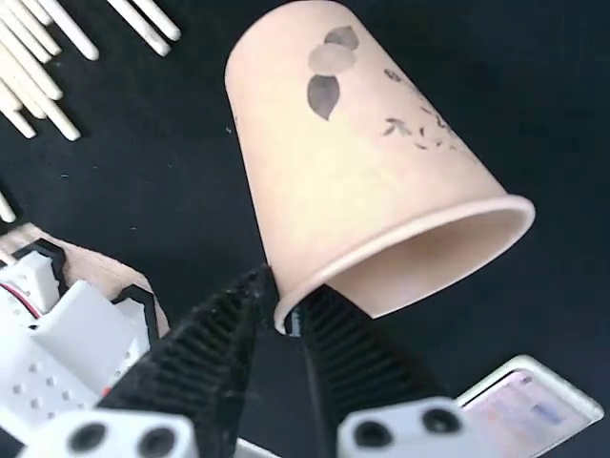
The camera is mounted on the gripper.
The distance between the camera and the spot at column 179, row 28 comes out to 17.9 cm.
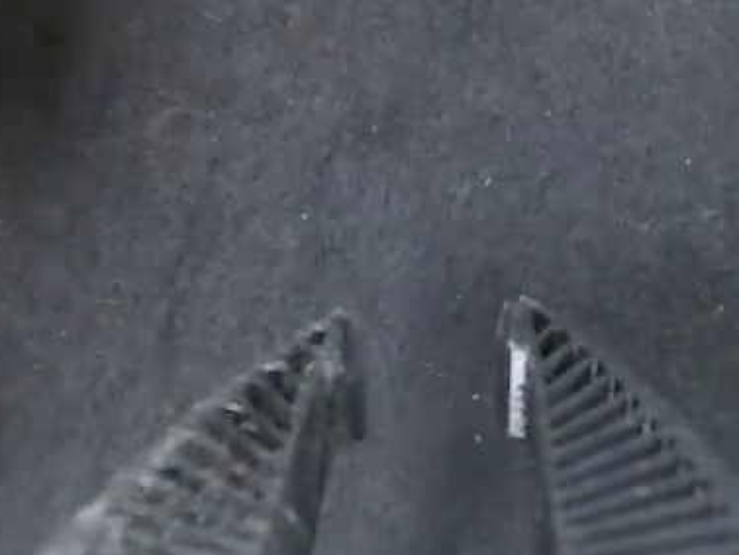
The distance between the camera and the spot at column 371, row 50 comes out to 15.4 cm.
